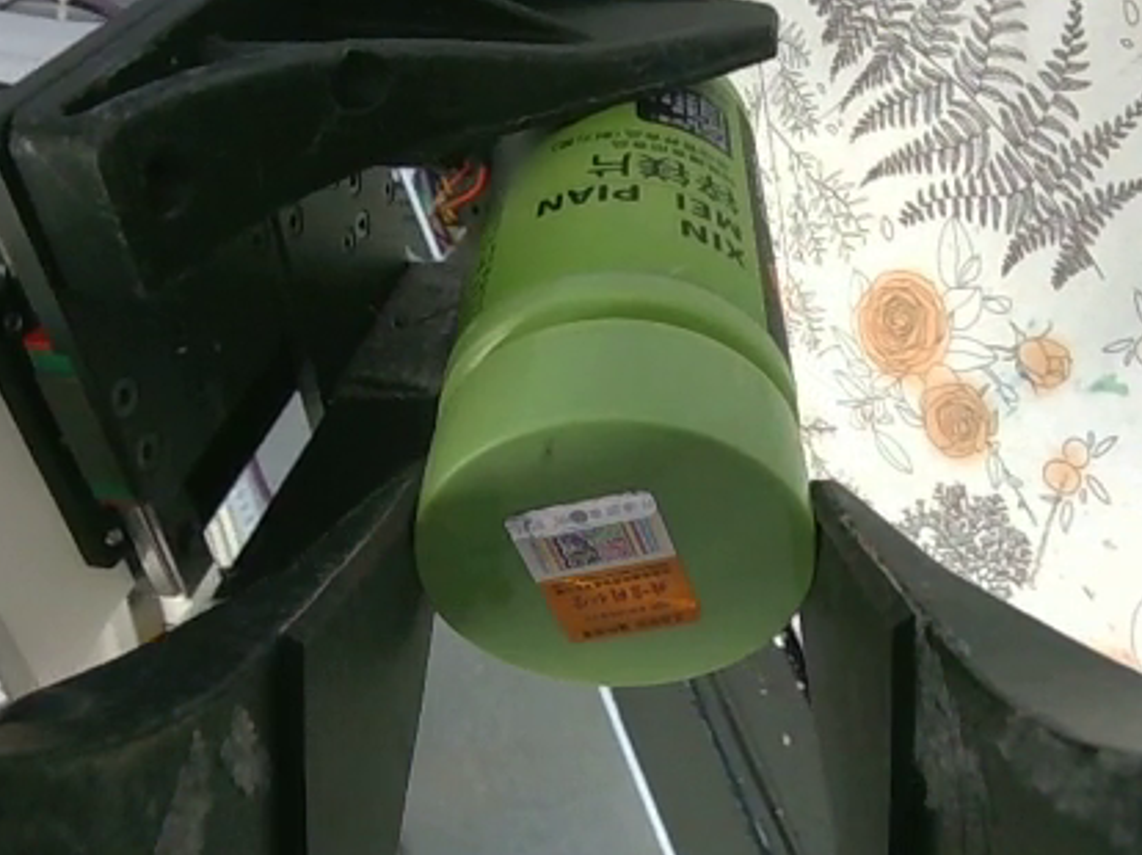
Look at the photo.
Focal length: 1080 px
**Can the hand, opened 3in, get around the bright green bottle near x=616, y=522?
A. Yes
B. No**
A

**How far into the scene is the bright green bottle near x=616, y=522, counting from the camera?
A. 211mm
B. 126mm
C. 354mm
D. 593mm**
B

